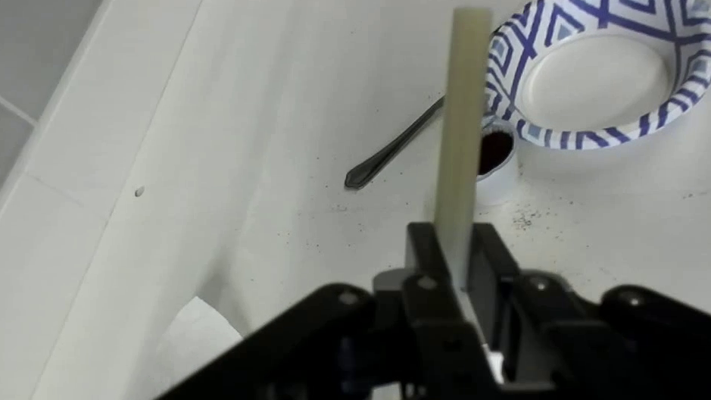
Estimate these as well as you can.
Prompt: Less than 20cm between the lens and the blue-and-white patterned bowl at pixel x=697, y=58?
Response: No

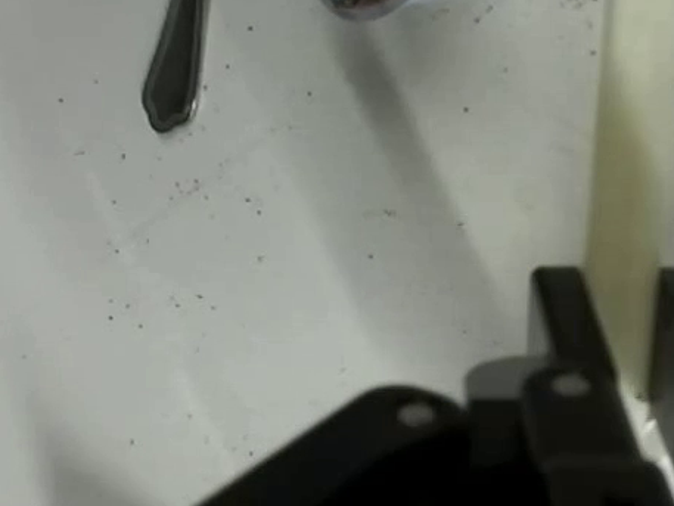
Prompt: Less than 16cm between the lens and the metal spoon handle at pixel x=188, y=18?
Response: No

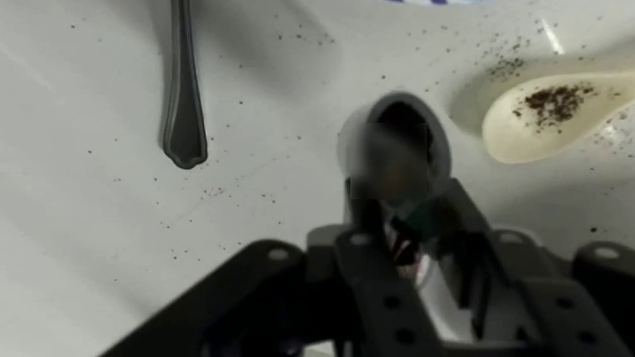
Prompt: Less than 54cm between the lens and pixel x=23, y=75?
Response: Yes

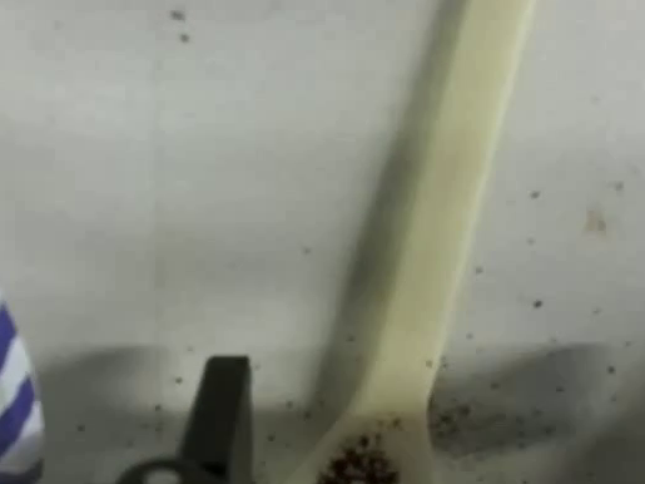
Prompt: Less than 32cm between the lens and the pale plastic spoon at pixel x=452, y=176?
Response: Yes

